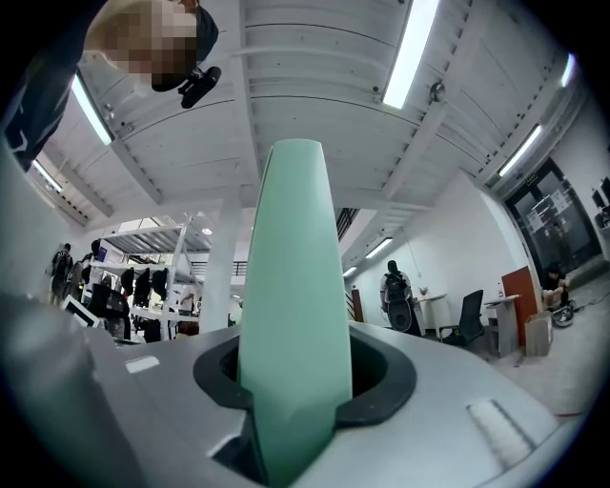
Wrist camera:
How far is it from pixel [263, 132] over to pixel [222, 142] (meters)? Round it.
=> 0.51 meters.
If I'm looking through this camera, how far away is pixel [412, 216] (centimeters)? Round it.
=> 281 centimeters.
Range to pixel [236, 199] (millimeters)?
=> 1889 millimeters.
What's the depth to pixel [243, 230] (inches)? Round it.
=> 283 inches.
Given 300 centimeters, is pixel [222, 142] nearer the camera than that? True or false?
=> True.
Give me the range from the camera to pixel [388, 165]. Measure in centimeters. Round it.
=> 175 centimeters.
